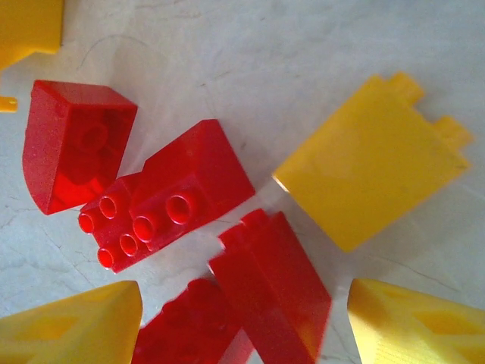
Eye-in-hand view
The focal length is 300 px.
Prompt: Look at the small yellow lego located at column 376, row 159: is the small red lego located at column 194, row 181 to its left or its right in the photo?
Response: Left

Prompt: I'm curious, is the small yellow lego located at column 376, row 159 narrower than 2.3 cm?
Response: No

